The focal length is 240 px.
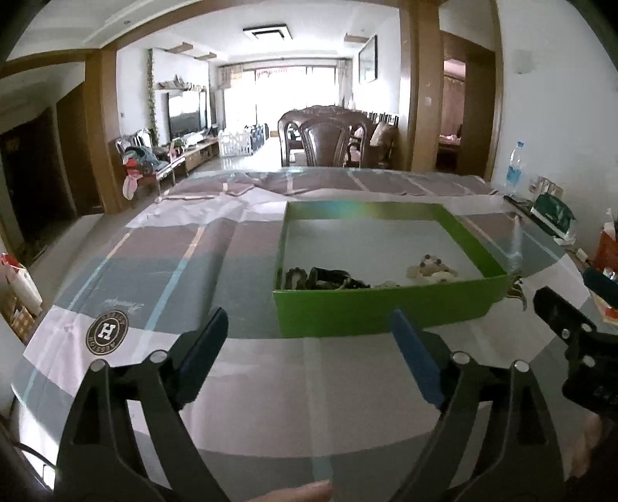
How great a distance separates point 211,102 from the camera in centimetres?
458.7

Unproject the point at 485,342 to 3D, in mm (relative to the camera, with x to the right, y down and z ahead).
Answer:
(217, 120, 213)

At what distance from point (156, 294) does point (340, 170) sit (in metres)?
0.67

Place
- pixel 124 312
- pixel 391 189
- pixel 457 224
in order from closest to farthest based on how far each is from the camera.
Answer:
pixel 124 312 < pixel 457 224 < pixel 391 189

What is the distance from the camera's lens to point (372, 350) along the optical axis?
0.23m

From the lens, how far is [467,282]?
0.20 m

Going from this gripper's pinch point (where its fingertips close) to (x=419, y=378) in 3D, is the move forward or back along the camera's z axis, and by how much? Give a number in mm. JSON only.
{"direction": "back", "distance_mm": 56}

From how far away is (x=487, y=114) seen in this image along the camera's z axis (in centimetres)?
204.1

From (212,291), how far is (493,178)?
1.39 metres

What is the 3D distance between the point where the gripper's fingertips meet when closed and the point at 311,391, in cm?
11.8

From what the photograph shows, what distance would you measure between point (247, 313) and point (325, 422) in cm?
15.7

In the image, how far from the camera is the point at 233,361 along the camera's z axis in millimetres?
216

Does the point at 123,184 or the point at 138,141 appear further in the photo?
the point at 138,141

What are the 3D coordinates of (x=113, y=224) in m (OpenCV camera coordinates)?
(-2.389, -0.249, 2.172)

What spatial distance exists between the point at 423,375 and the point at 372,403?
0.14 metres

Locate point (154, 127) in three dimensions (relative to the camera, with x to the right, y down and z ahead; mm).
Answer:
(-2480, -1886, 2880)

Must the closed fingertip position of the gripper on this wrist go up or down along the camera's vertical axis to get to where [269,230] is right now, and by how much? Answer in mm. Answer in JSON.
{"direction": "up", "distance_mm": 61}

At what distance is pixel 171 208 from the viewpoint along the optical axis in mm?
540

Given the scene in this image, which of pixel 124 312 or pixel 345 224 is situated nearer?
pixel 124 312

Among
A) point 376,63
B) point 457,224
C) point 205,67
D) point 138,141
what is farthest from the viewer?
point 205,67

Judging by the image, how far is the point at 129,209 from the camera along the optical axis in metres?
2.51

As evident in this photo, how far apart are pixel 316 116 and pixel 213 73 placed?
537.0cm

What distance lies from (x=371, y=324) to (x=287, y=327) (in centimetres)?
8.7

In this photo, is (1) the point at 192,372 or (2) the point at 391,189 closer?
(1) the point at 192,372

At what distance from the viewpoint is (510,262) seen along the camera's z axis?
1.114 feet

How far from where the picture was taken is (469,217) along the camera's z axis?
500mm

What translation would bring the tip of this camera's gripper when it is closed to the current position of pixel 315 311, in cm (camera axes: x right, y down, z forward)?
(0.7, 2.8, 8.6)
